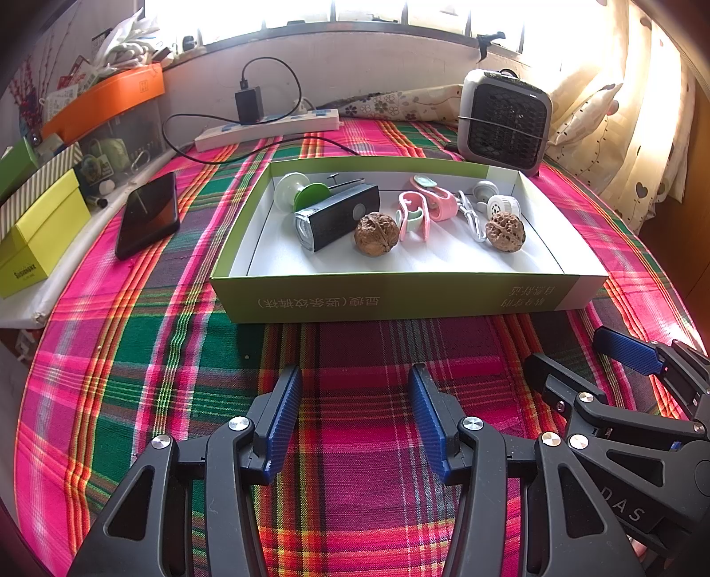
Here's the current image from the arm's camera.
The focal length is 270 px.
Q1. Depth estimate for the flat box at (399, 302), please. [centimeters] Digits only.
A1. 13.4

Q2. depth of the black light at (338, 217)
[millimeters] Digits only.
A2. 177

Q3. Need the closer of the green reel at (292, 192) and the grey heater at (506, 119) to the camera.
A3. green reel

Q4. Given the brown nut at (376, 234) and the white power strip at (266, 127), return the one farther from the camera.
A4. white power strip

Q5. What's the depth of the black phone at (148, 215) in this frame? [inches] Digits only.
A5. 8.6

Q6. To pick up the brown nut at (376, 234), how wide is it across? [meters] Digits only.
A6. 0.029

